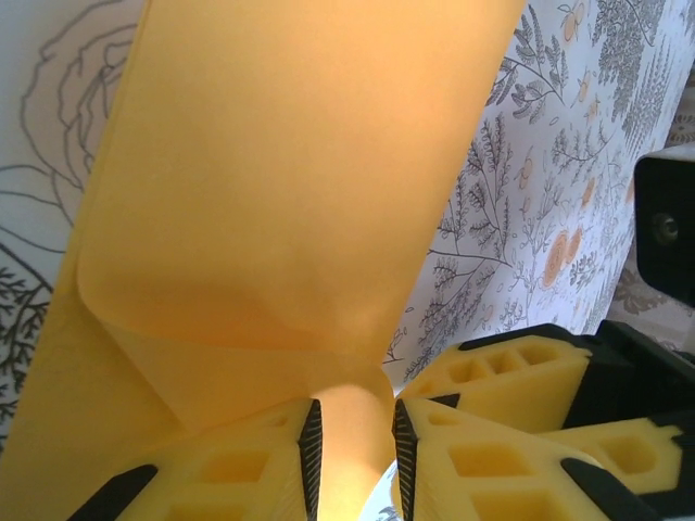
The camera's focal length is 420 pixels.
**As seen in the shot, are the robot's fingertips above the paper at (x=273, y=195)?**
No.

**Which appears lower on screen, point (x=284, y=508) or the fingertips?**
Point (x=284, y=508).

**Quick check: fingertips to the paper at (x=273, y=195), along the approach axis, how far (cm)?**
1.3 centimeters.

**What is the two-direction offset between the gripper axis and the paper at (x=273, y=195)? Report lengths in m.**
Left: 0.018 meters / up: 0.046 meters.

